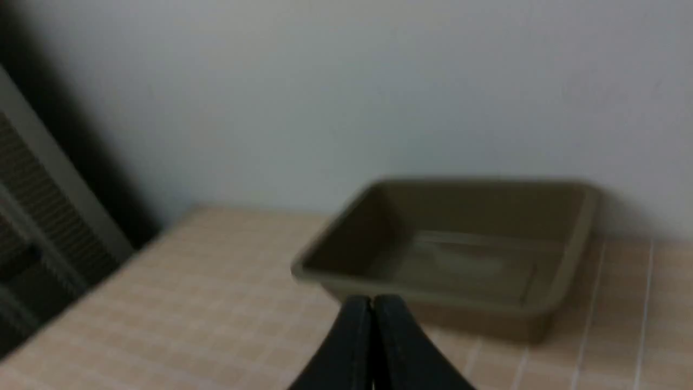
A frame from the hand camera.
<question>what depth is pixel (x=363, y=79) at
Answer in a sentence.</question>
<answer>Pixel (x=363, y=79) sits about 25.6 inches away.</answer>
<question>how far between pixel (x=348, y=142) and pixel (x=441, y=104)
Tell me briefly.</question>
<answer>approx 6.8 inches</answer>
<question>What is the distance between the camera and pixel (x=441, y=104)? Answer in a sentence.</question>
<answer>It's roughly 24.0 inches from the lens.</answer>
